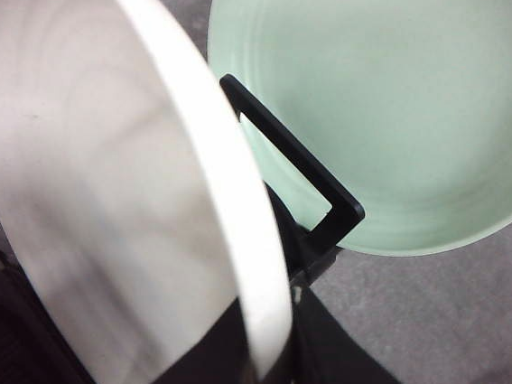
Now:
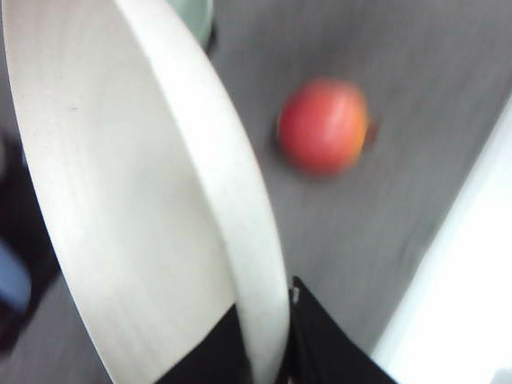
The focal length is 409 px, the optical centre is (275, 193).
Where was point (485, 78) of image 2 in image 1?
out of view
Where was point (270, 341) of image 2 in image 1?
moved
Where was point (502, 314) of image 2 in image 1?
out of view
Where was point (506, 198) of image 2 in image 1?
out of view
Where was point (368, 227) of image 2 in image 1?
out of view
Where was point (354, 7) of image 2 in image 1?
out of view
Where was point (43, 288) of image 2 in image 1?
out of view
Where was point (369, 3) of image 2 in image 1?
out of view
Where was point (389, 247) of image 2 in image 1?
out of view
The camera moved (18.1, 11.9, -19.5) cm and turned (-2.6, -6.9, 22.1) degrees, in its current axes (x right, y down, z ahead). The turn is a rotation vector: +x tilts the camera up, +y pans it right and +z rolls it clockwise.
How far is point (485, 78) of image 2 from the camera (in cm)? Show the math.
Same point in image 1: out of view, so can't triangulate
Depth by eye ≈ 42.0 cm
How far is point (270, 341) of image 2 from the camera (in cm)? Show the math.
Same point in image 1: it moved, so can't triangulate
Depth by eye ≈ 9.3 cm
